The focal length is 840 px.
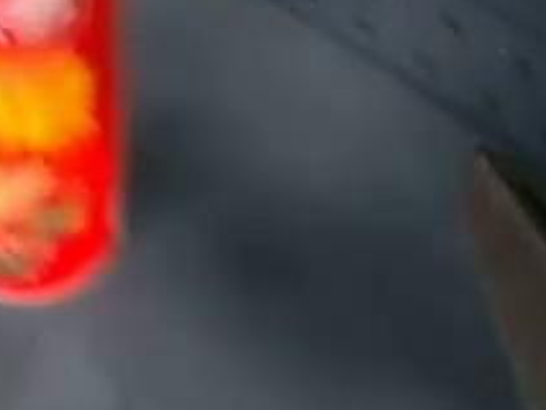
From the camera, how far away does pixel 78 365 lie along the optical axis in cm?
26.6

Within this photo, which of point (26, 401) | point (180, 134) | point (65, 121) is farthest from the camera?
point (180, 134)

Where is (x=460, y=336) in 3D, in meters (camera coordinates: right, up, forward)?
(0.058, -0.043, 0.298)

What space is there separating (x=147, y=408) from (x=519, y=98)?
0.537ft

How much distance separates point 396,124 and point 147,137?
0.091 meters

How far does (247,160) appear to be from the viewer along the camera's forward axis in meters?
0.309

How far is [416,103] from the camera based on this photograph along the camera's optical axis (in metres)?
0.333

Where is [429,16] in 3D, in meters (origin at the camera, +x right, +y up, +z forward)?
(0.051, 0.064, 0.307)

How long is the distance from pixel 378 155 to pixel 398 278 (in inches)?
1.84

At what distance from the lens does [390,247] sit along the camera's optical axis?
1.006ft

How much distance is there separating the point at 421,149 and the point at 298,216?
5.4 cm

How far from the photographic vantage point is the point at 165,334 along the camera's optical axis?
0.907ft

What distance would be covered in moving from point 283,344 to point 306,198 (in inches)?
2.14

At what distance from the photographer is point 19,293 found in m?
0.262

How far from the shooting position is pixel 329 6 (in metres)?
0.325

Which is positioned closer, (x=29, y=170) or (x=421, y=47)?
(x=29, y=170)

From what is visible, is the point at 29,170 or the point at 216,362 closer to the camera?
the point at 29,170

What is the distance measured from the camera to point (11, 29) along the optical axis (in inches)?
5.24

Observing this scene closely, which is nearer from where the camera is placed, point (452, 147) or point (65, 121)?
point (65, 121)

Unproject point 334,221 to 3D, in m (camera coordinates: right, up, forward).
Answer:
(0.020, -0.006, 0.306)

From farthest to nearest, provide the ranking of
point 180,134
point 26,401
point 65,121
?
point 180,134 > point 26,401 > point 65,121

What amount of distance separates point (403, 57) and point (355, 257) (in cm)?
7.8

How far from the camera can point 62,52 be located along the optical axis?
0.148 metres
